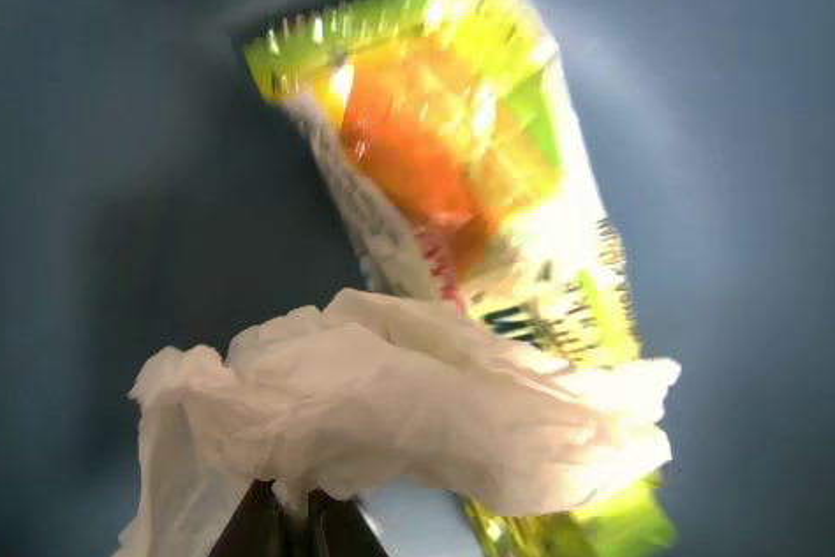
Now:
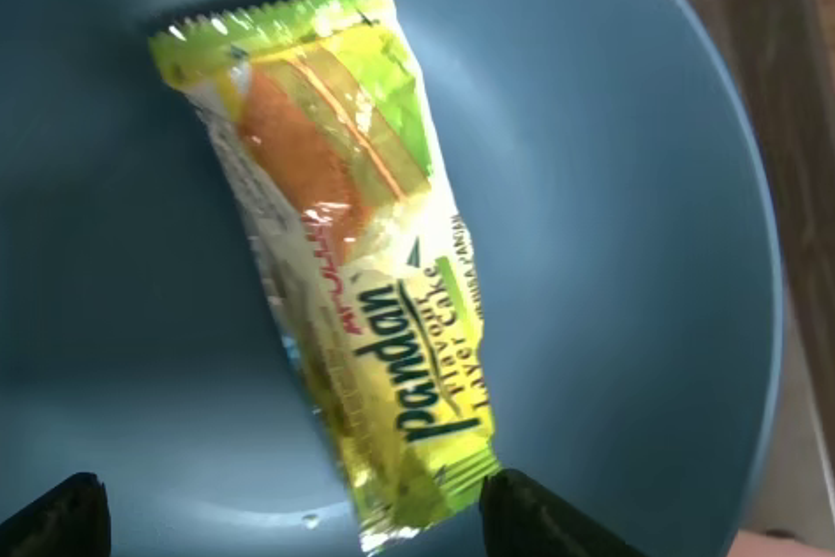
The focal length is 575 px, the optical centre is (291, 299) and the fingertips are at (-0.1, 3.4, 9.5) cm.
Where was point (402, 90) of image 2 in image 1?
[530, 80]
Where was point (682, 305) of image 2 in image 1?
out of view
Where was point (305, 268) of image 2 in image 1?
[421, 289]
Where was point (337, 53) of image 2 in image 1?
[453, 43]
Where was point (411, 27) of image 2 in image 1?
[549, 10]
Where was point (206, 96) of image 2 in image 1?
[306, 103]
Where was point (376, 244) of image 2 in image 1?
[501, 258]
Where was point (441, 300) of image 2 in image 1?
[584, 320]
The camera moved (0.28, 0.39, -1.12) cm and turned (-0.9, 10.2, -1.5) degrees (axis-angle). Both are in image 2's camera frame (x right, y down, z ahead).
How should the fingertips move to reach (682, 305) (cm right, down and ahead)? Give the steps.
Same point in image 1: out of view, so can't triangulate
Depth ~ 12.7 cm
Right of the camera ~ 8.8 cm
Down from the camera ~ 0.2 cm
Offset = (right, down, depth) - fingertips = (8.8, 0.2, 12.7) - (-0.1, 3.4, 9.5) = (8.9, -3.2, 3.2) cm
Would closing now pinch that exact spot? no
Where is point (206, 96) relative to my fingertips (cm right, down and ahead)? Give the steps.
Same point in image 1: (306, 103)
Lens distortion: small
With the camera's turn undone = (306, 103) rotated by (0.9, -10.2, 1.5) degrees = (208, 90)
Disparity in y = 90 - 96 = -6 px, too small to triangulate
Depth ~ 11.9 cm
Right of the camera = (x - centre x) * depth / focal length = (206 - 291) * 11.9 / 575 = -1.8 cm
Down from the camera = (y - centre y) * depth / focal length = (96 - 299) * 11.9 / 575 = -4.2 cm
Offset = (right, down, depth) - fingertips = (-1.8, -4.2, 11.9) - (-0.1, 3.4, 9.5) = (-1.7, -7.6, 2.4) cm
Would closing now pinch that exact spot? no
